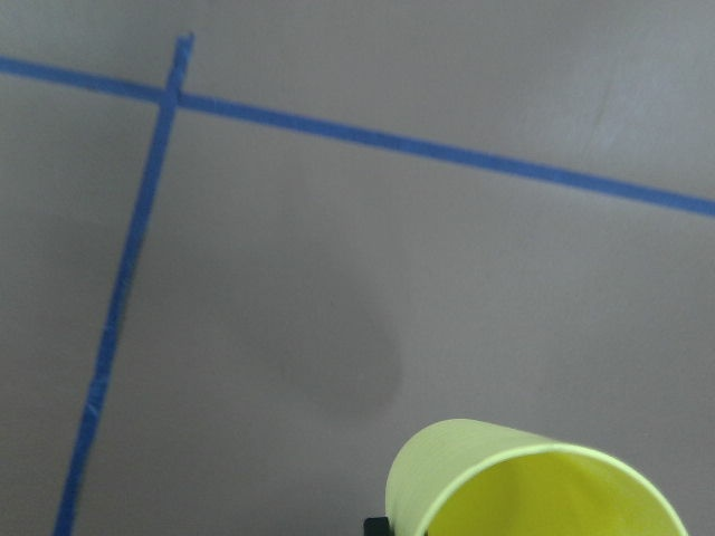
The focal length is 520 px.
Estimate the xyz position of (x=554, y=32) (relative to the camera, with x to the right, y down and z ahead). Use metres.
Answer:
(0.122, -0.148, 0.321)

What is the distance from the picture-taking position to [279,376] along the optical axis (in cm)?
28.7

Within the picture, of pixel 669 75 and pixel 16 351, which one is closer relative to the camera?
pixel 16 351

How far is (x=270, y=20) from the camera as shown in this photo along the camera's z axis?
1.034 ft

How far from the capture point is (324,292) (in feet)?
0.966

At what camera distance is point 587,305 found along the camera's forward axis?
11.79 inches

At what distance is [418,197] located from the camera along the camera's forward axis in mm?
304

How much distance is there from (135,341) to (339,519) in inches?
5.79

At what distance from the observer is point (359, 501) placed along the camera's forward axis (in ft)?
0.915

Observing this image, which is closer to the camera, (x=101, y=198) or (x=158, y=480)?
(x=158, y=480)

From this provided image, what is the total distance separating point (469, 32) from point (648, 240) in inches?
6.50

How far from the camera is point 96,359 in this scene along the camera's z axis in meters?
0.285

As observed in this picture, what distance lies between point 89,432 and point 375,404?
0.155 metres

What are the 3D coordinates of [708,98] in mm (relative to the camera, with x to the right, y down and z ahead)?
(217, -107, 320)

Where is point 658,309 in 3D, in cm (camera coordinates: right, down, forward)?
(17.4, 2.2, 30.1)

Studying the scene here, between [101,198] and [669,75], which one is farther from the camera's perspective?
[669,75]

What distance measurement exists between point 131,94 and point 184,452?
0.208 meters

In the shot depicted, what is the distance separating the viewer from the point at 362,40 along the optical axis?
0.316 meters

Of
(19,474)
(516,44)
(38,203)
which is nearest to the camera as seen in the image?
(19,474)

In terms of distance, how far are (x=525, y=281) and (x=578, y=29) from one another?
16.3cm

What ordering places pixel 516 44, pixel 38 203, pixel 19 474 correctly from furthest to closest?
pixel 516 44 > pixel 38 203 > pixel 19 474

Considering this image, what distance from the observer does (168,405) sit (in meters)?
0.282

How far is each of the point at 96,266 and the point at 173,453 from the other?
11.2 cm
